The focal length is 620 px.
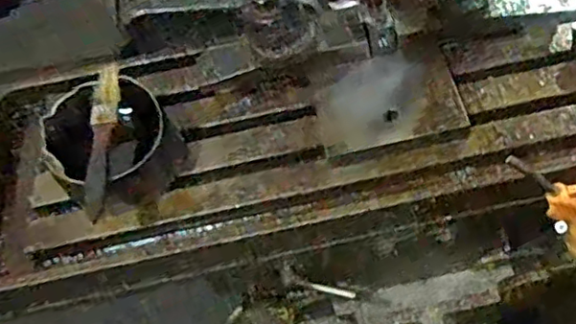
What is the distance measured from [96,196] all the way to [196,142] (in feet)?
0.376

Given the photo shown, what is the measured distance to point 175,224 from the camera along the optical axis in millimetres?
544

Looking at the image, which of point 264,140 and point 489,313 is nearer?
point 264,140

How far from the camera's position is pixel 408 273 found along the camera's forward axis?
25.37 inches

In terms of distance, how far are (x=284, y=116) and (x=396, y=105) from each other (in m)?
0.110

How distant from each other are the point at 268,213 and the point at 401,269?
185 mm

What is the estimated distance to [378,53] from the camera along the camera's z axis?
0.577 metres

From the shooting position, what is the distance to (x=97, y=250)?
22.09 inches

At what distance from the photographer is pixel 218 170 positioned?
57.6cm

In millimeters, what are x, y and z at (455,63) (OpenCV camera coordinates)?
(160, -94, 569)

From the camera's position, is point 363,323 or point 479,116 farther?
point 363,323

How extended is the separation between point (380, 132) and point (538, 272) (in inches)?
11.12

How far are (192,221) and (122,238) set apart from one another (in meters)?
0.063

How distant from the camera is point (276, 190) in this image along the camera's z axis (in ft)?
1.805

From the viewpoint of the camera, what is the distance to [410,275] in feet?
2.113

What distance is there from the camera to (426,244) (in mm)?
642

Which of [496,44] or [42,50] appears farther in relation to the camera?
[42,50]

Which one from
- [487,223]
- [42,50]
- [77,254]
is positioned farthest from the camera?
[42,50]

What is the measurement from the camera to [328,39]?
575 millimetres

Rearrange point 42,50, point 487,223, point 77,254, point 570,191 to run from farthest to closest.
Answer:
point 42,50, point 487,223, point 77,254, point 570,191

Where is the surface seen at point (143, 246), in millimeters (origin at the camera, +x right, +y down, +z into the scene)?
(-121, 72, 556)

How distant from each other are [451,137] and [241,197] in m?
0.192

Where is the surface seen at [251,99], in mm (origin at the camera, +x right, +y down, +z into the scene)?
(-33, -61, 606)
